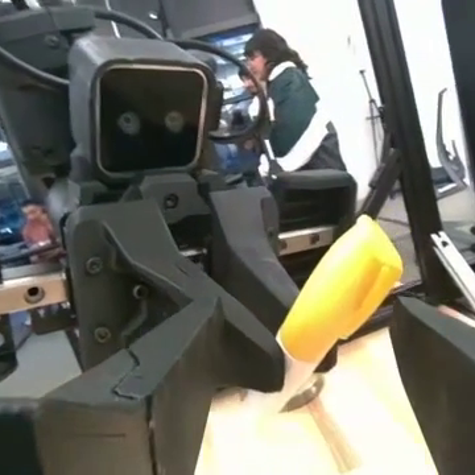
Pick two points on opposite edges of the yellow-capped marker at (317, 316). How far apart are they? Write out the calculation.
True size ~ 1.3 cm
Endpoints: (296, 300), (344, 337)
Apparent size = sqrt((344 - 296)**2 + (337 - 300)**2) = 61 px
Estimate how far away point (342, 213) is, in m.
0.215
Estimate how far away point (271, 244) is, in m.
0.162
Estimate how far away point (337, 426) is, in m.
0.438
